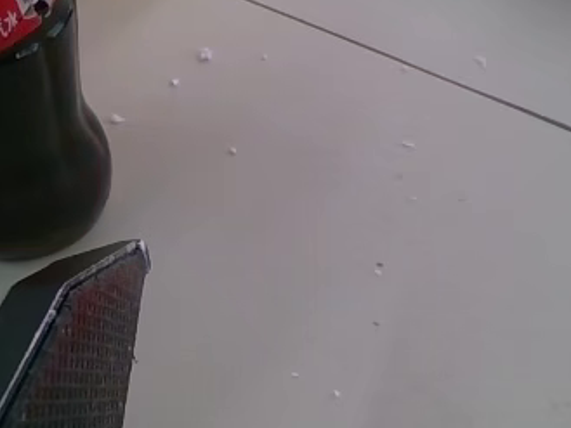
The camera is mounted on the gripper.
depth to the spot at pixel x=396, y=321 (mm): 215
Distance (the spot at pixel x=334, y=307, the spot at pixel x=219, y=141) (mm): 81
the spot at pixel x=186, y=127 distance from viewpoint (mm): 261
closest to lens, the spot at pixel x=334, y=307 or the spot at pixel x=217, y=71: spot at pixel x=334, y=307
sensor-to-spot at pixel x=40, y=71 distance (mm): 170
